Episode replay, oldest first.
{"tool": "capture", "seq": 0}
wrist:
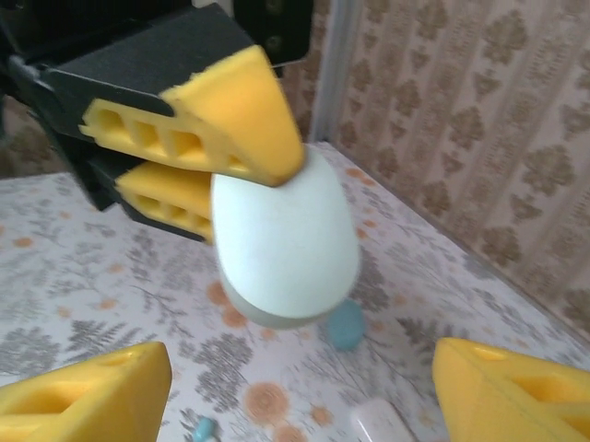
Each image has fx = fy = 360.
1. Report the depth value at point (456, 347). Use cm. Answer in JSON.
{"value_cm": 8.3}
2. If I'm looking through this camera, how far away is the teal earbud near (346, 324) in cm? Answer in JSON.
{"value_cm": 39.9}
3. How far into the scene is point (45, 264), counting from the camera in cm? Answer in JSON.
{"value_cm": 44.2}
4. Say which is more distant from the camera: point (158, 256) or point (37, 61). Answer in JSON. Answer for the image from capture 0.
{"value": "point (158, 256)"}
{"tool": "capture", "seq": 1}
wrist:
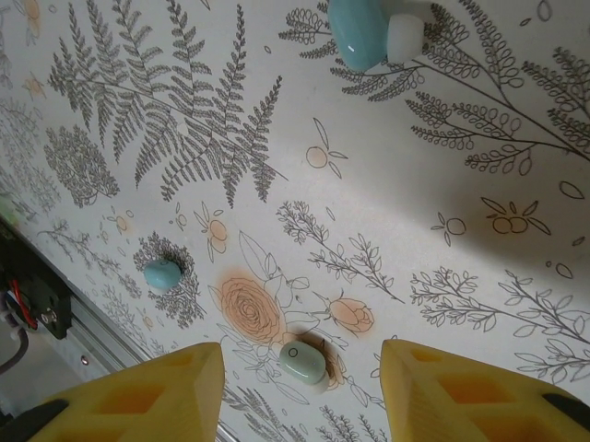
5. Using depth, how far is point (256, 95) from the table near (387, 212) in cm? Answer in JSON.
{"value_cm": 6.4}
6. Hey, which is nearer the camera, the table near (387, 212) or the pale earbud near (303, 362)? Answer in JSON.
{"value": "table"}
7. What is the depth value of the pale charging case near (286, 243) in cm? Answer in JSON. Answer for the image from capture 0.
{"value_cm": 9.5}
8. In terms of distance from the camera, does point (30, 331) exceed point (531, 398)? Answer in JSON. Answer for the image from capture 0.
{"value": true}
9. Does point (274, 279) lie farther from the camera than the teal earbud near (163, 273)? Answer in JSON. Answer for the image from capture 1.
{"value": false}
